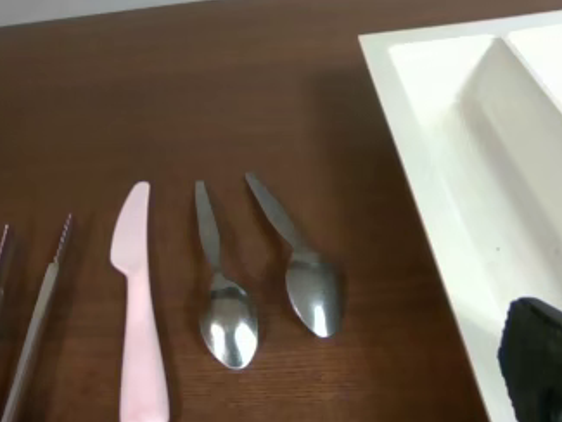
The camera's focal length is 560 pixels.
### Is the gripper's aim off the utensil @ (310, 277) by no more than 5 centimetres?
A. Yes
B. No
B.

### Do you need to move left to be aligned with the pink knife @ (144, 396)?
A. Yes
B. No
A.

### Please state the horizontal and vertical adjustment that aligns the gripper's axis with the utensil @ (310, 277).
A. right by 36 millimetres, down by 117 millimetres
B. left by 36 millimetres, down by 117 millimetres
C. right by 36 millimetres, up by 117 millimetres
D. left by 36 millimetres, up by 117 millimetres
A.

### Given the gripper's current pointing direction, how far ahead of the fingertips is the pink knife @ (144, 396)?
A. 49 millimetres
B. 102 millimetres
B.

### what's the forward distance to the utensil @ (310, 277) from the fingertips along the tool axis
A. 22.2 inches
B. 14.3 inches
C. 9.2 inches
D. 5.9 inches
D.

